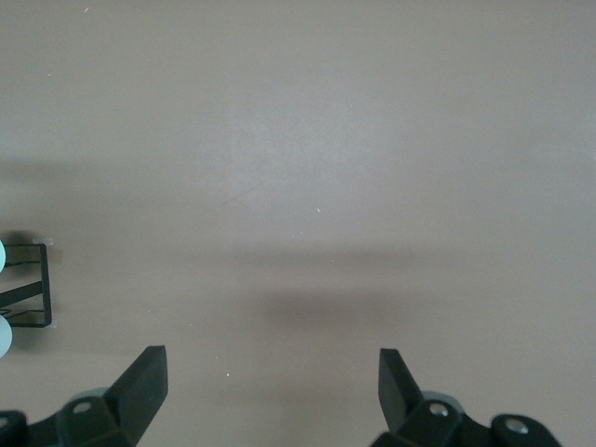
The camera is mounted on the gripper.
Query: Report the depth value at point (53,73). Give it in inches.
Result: about 21.1 in
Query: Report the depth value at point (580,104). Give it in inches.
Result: about 20.6 in
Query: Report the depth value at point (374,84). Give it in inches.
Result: about 20.8 in
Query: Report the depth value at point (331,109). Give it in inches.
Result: about 21.0 in
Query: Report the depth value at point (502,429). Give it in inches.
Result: about 3.7 in
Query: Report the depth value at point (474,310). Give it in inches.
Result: about 21.9 in
